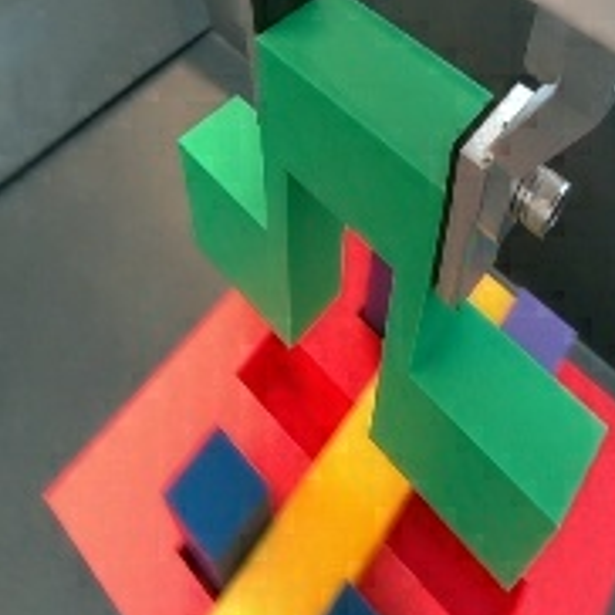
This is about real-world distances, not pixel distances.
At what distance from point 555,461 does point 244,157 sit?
130mm

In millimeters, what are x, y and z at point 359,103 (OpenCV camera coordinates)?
(13, -37, 125)

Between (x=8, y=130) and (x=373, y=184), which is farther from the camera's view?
(x=8, y=130)

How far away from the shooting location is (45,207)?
411 millimetres

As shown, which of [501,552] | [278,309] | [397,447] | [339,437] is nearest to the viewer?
[501,552]

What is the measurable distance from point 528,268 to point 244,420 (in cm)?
22.5

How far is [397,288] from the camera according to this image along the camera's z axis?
14.0cm

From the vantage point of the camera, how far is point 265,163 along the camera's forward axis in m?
0.163

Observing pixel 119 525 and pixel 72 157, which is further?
pixel 72 157

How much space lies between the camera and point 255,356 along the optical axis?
0.303 meters

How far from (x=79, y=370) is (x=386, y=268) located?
21.2cm

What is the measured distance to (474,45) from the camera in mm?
344

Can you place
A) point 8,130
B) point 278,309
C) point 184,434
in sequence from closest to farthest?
point 278,309
point 184,434
point 8,130

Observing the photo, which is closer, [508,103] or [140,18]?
[508,103]

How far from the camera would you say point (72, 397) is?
1.136ft

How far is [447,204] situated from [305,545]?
5.90 inches

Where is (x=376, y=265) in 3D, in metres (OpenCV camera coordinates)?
(0.037, -0.017, 0.277)

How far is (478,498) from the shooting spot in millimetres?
156

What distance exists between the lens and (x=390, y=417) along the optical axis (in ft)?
0.574

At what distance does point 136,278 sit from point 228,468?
0.204m

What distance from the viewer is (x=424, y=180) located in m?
0.114

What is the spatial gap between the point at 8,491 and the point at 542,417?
0.304 meters

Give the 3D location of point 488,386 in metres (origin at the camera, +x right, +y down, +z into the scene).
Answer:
(0.053, 0.018, 0.152)
